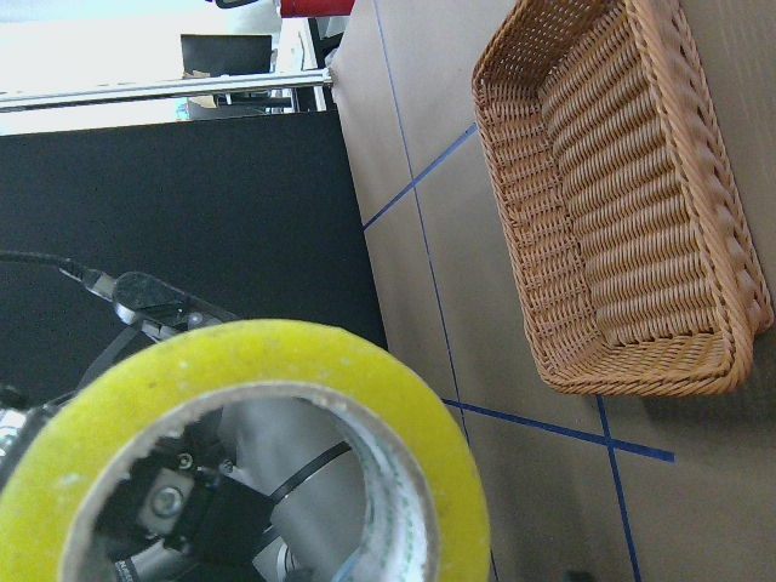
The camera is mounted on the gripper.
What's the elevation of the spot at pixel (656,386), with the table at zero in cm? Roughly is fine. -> 6 cm
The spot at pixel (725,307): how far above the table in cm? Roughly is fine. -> 6 cm
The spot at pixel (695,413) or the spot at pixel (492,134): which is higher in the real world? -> the spot at pixel (492,134)
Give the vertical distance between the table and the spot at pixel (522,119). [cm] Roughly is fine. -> 3 cm
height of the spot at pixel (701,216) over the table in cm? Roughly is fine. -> 7 cm
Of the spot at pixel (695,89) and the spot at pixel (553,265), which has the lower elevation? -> the spot at pixel (695,89)
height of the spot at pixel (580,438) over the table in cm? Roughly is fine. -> 0 cm
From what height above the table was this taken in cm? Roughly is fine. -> 35 cm
